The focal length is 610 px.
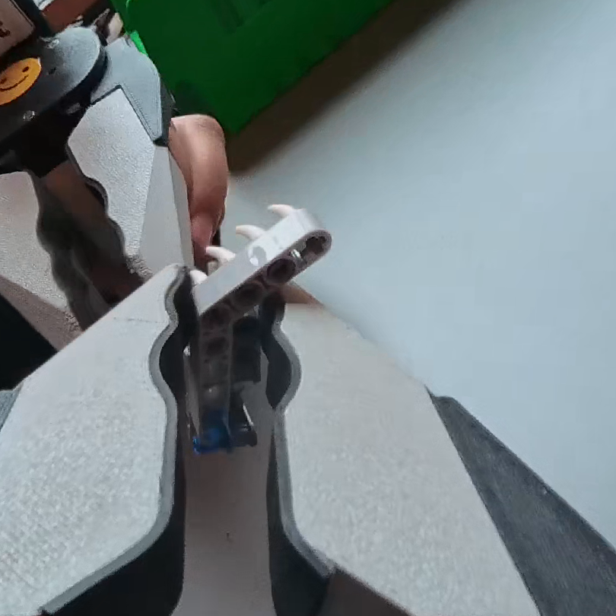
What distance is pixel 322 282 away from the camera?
265 mm

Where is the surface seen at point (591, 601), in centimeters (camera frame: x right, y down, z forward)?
(3.0, 3.2, 7.0)

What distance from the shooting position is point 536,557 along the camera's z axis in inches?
2.90

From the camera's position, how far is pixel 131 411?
88 mm

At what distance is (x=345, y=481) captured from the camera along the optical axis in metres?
0.081

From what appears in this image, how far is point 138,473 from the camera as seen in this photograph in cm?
7.8

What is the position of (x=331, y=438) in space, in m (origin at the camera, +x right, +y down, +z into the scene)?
(0.003, 0.019, 0.088)

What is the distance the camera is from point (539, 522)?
0.078m

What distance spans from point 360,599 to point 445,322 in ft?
0.514

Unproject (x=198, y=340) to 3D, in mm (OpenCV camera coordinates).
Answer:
(-24, 7, 130)

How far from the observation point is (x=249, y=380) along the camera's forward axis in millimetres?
143

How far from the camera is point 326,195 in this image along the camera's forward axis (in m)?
0.303

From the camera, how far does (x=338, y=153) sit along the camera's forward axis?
320 mm
